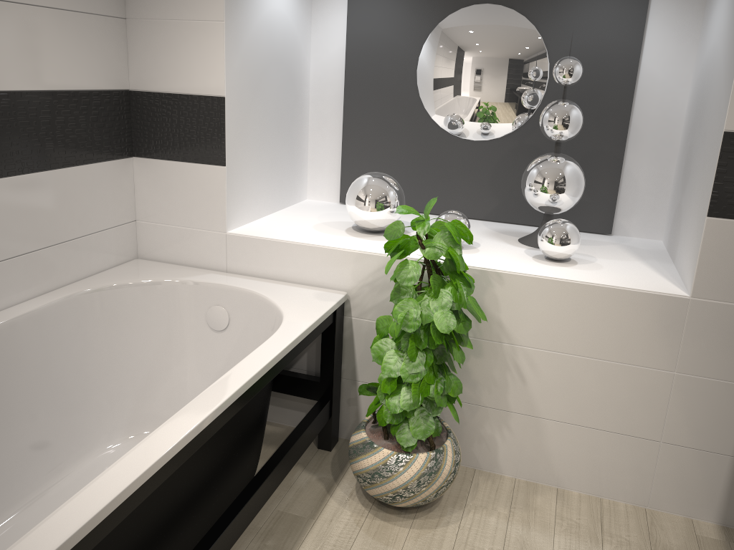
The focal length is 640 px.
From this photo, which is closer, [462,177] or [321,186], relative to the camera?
[462,177]

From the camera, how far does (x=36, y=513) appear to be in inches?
84.2

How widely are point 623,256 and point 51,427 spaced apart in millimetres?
2305

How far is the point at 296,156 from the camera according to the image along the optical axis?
325 cm

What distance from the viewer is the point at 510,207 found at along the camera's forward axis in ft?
10.1

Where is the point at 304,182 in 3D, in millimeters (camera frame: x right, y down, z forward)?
(-331, -381, 3395)

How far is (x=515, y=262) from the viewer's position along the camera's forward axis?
2456 millimetres

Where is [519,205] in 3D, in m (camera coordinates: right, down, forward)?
(0.74, -0.24, 3.07)

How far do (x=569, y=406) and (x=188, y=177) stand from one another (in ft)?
5.82

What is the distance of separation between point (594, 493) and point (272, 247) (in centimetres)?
159

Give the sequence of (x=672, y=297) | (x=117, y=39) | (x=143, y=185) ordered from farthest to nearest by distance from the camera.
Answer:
1. (x=143, y=185)
2. (x=117, y=39)
3. (x=672, y=297)

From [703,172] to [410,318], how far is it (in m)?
1.16

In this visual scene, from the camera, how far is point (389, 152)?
10.5 feet

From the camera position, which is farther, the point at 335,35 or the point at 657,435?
the point at 335,35

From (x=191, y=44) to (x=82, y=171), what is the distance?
65 cm

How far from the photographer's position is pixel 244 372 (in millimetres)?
1831

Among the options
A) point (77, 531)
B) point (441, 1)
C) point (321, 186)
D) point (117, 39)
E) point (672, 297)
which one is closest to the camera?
point (77, 531)

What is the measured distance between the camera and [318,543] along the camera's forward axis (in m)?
2.13

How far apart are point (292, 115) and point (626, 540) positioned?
2303mm

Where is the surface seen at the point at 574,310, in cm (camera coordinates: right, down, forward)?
(75, 20, 229)

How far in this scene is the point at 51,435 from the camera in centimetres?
229

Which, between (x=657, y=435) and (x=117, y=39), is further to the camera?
(x=117, y=39)

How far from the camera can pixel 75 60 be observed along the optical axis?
235cm
